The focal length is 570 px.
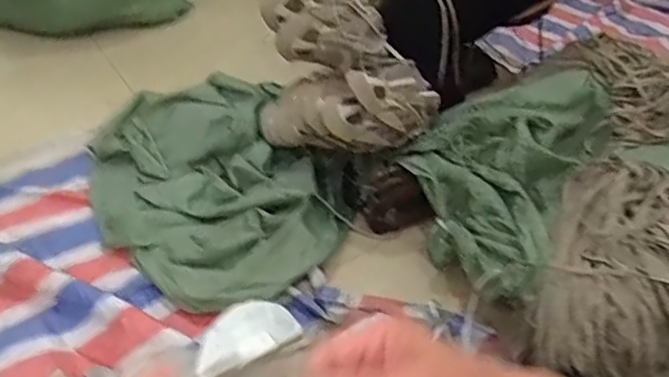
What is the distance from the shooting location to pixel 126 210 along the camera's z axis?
1142mm

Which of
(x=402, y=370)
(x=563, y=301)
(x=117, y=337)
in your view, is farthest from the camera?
(x=117, y=337)

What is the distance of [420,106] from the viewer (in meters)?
1.120

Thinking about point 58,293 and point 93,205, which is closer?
point 58,293

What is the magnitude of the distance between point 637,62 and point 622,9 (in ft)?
2.743

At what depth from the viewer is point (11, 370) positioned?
2.999 ft

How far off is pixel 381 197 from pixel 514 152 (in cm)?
26.7

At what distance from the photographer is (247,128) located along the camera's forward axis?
127.6cm

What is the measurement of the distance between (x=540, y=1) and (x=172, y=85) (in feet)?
3.183

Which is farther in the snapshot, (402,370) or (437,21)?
(437,21)

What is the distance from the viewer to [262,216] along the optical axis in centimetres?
112.7

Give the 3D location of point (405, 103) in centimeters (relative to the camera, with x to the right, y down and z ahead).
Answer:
(13.8, -16.4, 111.5)

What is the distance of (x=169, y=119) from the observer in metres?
1.296

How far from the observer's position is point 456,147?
1.105 m

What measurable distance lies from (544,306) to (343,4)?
25.35 inches

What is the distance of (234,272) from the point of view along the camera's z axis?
1069 millimetres

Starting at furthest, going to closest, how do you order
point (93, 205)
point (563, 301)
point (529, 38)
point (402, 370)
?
point (529, 38), point (93, 205), point (563, 301), point (402, 370)

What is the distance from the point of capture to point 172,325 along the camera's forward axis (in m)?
1.053

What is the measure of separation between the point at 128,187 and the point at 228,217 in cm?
25.7

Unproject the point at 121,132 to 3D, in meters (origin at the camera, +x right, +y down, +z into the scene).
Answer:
(-0.486, -0.127, 1.303)

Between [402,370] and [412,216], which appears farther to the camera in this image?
[412,216]

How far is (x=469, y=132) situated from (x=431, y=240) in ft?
0.733

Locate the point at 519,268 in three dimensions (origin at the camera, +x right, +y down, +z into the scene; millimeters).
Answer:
(291, 126, 904)
